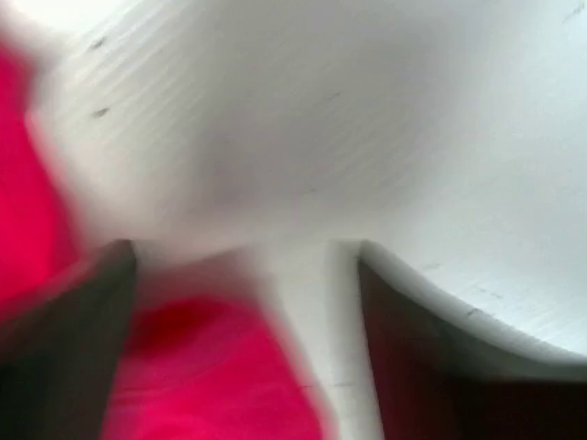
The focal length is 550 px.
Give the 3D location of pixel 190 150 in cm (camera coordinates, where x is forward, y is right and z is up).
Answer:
(17.7, -3.4, 2.3)

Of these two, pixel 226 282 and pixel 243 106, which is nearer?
pixel 243 106

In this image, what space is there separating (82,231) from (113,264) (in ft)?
0.232

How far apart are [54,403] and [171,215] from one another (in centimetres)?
10.5

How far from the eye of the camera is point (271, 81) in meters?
0.167

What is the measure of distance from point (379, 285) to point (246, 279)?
0.326 feet

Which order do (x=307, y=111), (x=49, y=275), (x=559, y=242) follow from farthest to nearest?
(x=559, y=242), (x=49, y=275), (x=307, y=111)

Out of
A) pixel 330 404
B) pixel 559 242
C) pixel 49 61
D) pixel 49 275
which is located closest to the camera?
pixel 49 61

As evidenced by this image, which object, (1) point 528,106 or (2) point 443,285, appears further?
(2) point 443,285

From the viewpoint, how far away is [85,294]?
0.348 ft

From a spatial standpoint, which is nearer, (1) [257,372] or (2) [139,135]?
(2) [139,135]

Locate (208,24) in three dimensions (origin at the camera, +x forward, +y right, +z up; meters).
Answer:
(0.153, -0.024, 0.056)

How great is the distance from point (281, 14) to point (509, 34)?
0.072m

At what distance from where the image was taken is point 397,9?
159mm

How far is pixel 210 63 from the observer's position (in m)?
0.160

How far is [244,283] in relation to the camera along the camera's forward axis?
0.216 meters

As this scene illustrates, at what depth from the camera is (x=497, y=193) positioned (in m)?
0.206

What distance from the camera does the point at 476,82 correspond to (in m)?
0.177

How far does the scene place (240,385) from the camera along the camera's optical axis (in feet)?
0.807

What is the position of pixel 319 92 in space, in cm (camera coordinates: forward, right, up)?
(17.1, 0.8, 4.0)

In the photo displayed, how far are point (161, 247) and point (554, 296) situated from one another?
17.2 centimetres

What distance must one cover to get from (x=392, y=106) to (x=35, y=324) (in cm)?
12.9

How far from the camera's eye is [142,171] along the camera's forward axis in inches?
7.05
